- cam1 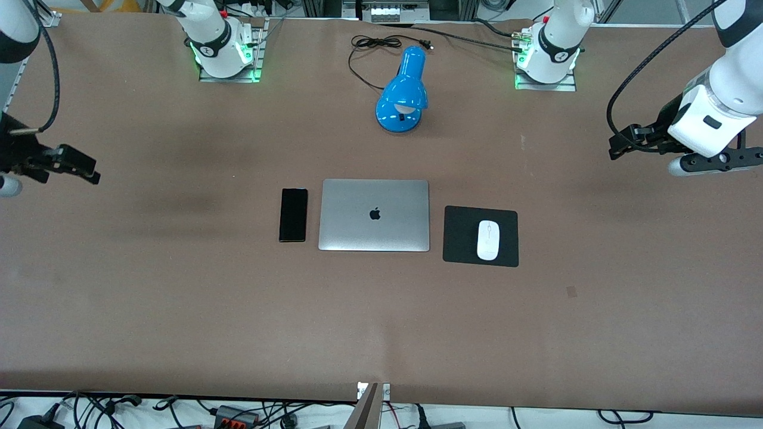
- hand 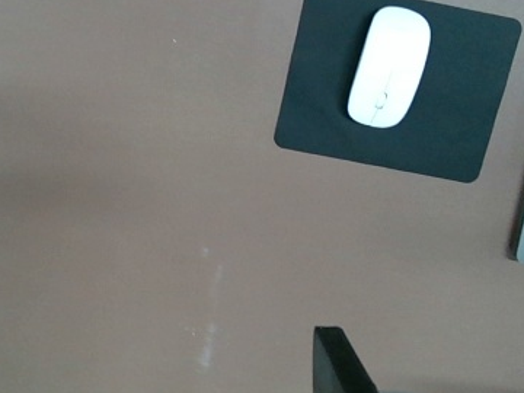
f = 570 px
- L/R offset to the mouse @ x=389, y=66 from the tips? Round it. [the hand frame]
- right by 20 centimetres
